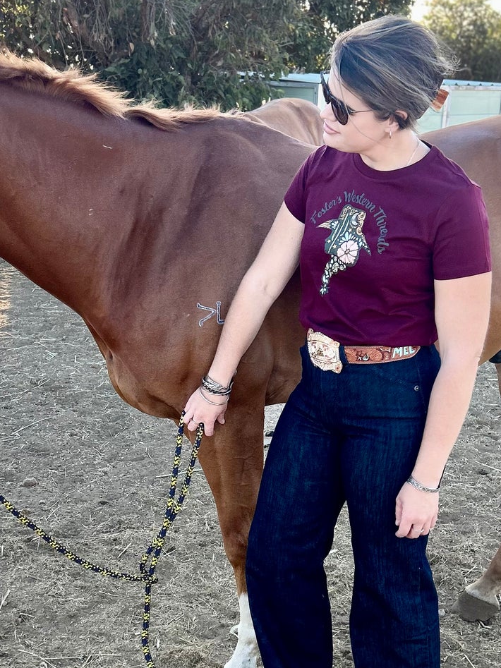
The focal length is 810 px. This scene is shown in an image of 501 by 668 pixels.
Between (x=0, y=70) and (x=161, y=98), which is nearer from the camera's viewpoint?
(x=0, y=70)

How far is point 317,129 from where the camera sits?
5566 mm

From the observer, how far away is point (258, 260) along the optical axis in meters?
2.21

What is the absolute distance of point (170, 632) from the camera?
3034mm

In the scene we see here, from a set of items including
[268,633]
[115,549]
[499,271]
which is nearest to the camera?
[268,633]

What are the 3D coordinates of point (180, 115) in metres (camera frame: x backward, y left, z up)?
(-2.72, 0.23, 0.72)

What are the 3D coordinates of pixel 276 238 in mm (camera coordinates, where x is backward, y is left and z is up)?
(-2189, -67, 253)

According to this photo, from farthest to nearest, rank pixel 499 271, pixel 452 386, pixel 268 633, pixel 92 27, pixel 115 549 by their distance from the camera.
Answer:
pixel 92 27 → pixel 115 549 → pixel 499 271 → pixel 268 633 → pixel 452 386

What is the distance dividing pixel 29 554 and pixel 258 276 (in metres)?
2.02

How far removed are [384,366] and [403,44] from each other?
0.74 meters

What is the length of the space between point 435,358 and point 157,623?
5.56ft

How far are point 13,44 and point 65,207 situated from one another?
7087 millimetres

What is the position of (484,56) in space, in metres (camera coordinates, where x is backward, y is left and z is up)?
(-29.02, -8.10, 9.63)

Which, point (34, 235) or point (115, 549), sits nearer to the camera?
point (34, 235)

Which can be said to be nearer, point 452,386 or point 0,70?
point 452,386

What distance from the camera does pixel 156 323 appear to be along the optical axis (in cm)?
245

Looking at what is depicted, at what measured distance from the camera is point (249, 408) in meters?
2.54

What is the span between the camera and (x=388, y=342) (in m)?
2.00

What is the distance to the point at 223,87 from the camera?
9598 mm

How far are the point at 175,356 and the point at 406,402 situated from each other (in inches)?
29.7

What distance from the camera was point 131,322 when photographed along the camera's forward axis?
8.12 feet

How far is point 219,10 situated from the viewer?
953 cm

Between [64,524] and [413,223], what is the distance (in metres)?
2.54
